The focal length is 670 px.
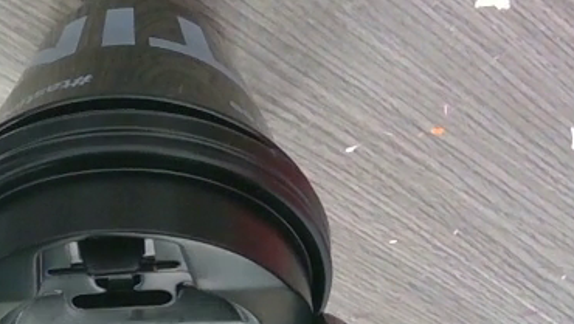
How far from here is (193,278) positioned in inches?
4.64

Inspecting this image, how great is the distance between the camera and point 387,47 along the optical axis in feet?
0.755

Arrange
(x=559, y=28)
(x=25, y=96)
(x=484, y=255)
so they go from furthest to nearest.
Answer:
(x=484, y=255) > (x=559, y=28) > (x=25, y=96)

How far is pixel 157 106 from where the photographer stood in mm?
124

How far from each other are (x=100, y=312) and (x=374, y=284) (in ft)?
0.612

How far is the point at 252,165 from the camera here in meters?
0.123

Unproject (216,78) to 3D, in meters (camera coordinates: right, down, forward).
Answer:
(-0.016, -0.018, 0.152)

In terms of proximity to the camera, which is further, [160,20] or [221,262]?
[160,20]

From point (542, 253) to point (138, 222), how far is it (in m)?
0.225

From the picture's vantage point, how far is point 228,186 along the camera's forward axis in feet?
0.400

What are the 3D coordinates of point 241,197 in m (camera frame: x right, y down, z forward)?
(-0.008, 0.006, 0.122)

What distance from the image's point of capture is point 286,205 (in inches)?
5.02

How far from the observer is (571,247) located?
29.4cm

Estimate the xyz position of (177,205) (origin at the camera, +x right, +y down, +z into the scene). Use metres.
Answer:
(-0.019, 0.007, 0.113)

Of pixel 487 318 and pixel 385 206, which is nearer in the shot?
pixel 385 206

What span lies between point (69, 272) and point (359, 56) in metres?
0.143

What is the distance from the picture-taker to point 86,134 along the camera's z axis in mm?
115

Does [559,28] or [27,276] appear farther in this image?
[559,28]

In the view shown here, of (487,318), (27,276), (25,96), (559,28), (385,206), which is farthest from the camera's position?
(487,318)

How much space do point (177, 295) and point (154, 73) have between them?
4.6 cm

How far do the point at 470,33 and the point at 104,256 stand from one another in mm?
159

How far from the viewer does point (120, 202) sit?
110 millimetres
